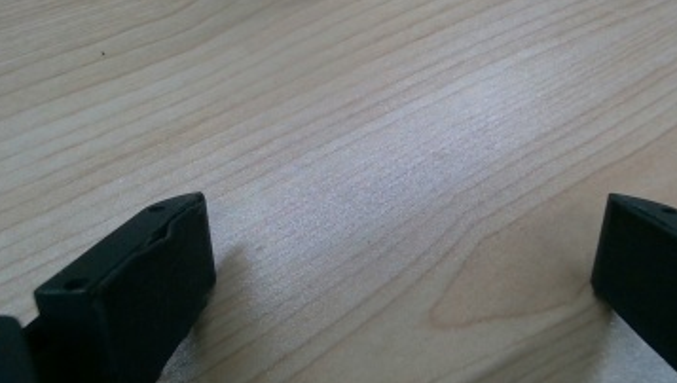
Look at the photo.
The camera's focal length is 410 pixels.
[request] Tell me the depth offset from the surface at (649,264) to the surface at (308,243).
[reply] 34 mm
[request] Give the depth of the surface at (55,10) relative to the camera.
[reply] 146 mm
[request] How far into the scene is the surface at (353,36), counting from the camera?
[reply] 135 mm
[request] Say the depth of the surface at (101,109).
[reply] 127 mm
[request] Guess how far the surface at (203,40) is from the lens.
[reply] 137 mm
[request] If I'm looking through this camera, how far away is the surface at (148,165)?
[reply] 117 mm
